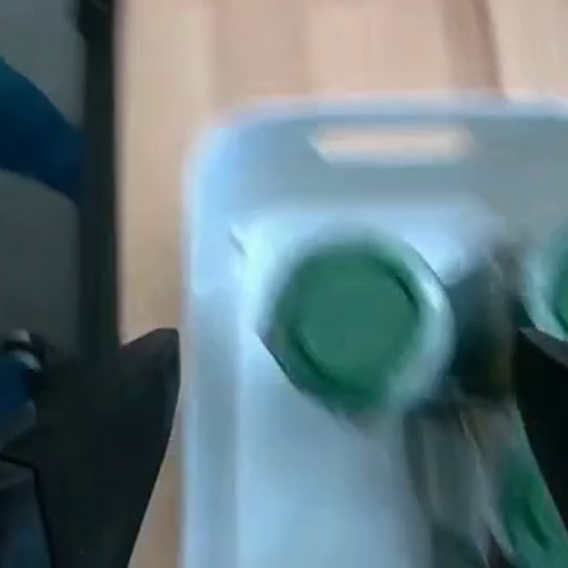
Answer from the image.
Input: does moving the white tray at (299, 503) to the green-lidded jar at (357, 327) mean bringing it closer to the camera or farther from the camera?
Output: Closer
Input: To reach the white tray at (299, 503), which vertical direction in the picture must the green-lidded jar travel?
Output: Down
